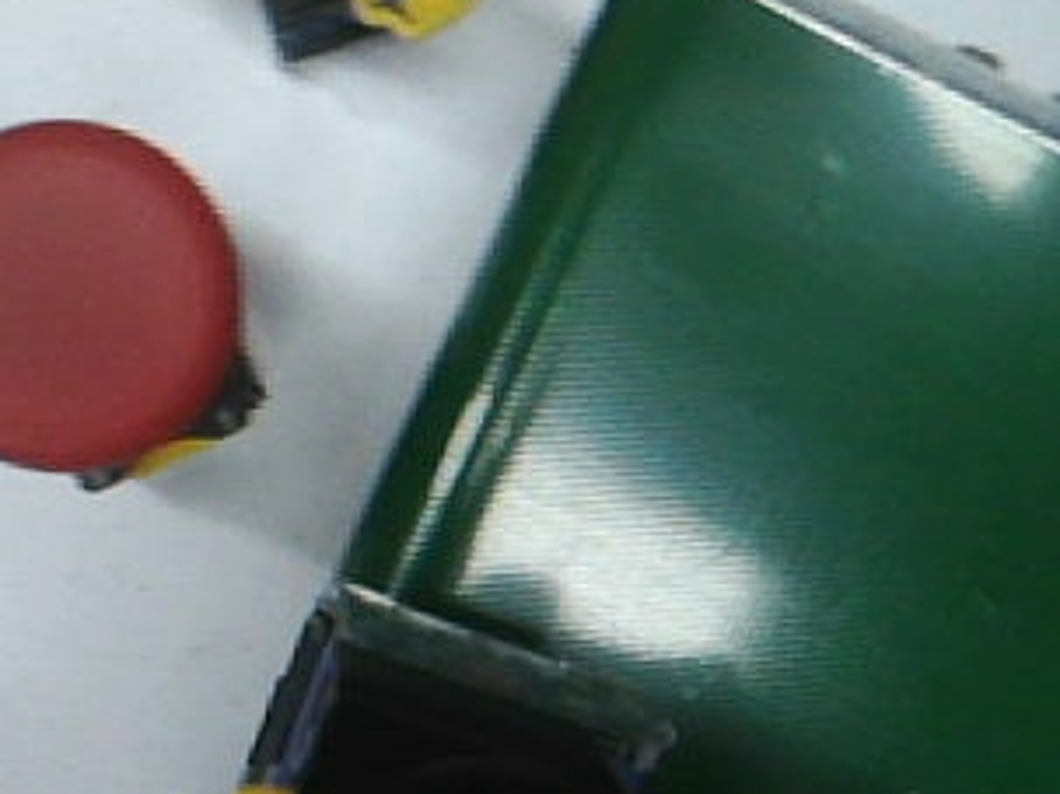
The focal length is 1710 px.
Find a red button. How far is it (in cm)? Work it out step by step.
Position in the image: (64, 271)
Opposite edges: (64, 124), (64, 470)
Span in the image = 470 - 124 = 346 px
Actual span ≈ 3.8 cm
Distance from the camera = focal length · actual span / span in the image = 1710 · 3.8 / 346 = 18.8 cm
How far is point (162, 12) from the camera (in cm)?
25.9
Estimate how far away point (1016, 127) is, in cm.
20.1
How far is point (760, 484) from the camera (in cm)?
20.3
